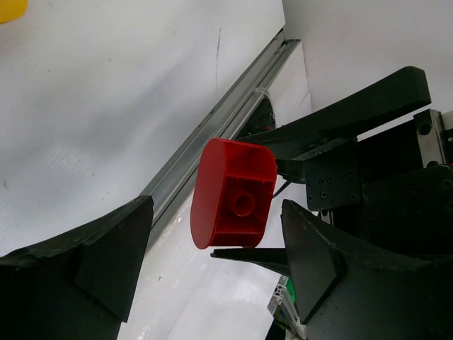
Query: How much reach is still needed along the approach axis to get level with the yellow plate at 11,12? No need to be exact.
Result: Estimated 4 inches.
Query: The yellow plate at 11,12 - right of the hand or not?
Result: no
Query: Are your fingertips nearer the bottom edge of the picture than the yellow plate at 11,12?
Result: Yes.
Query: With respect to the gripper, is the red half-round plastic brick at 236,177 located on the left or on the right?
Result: For the red half-round plastic brick at 236,177, it's right.
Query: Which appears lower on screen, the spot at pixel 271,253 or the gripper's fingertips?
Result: In the image, the spot at pixel 271,253 appears lower than the gripper's fingertips.
